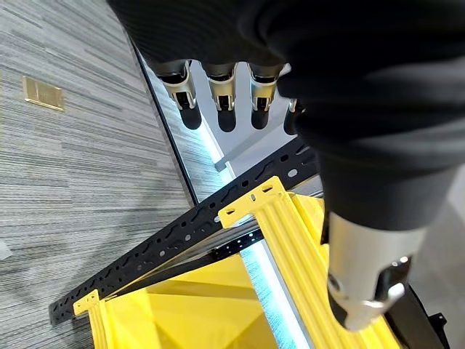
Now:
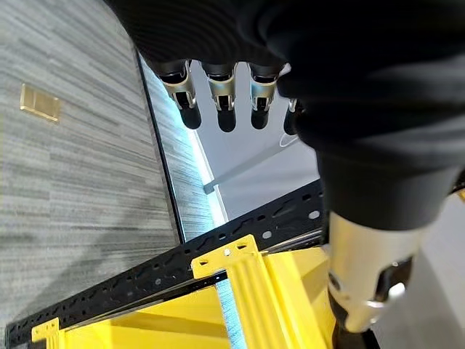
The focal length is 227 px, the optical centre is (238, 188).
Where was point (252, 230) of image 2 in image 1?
[276, 171]
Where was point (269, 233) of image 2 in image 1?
[294, 171]
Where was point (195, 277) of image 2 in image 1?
[224, 227]
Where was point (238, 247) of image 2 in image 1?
[264, 190]
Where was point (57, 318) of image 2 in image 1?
[95, 290]
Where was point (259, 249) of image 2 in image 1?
[286, 189]
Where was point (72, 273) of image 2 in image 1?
[102, 253]
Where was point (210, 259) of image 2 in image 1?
[236, 208]
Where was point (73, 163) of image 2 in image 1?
[85, 151]
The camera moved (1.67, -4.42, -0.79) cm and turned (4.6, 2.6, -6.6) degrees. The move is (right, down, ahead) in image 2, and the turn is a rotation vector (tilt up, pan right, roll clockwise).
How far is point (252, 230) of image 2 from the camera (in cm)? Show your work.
Match in image 1: (276, 171)
Lens distortion: small
With the camera's turn undone = (276, 171) rotated by (-4.6, -2.6, 6.6) degrees = (266, 193)
Disparity in y = 193 - 230 = -37 px
Pixels from centre = 193 - 188 = 5 px
Depth = (focal length * move down - pixels from centre * move ahead) / disparity = (227 * (-4.42) - 5 * (-0.79)) / (-37) = (-1003.34 - (-3.95)) / (-37) = -999.39 / (-37) = 27.0 cm
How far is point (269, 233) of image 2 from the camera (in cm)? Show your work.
Match in image 1: (294, 171)
Lens distortion: small
With the camera's turn undone = (294, 171) rotated by (-4.6, -2.6, 6.6) degrees = (284, 195)
Disparity in y = 195 - 233 = -38 px
Pixels from centre = 195 - 188 = 7 px
Depth = (focal length * move down - pixels from centre * move ahead) / disparity = (227 * (-4.42) - 7 * (-0.79)) / (-38) = (-1003.34 - (-5.53)) / (-38) = -997.81 / (-38) = 26.3 cm
